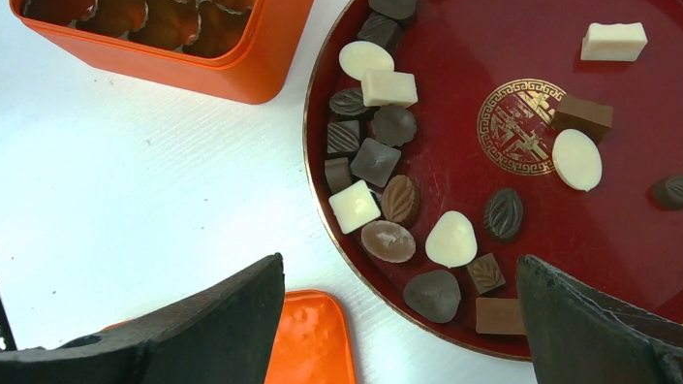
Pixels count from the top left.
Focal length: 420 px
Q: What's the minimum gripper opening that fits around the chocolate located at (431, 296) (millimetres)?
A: Somewhere near 32 millimetres.
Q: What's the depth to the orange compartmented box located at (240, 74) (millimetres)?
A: Maybe 276 millimetres.
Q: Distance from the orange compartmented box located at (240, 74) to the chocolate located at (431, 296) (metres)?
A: Straight line: 0.191 metres.
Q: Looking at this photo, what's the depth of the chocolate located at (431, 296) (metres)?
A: Its depth is about 0.254 metres.
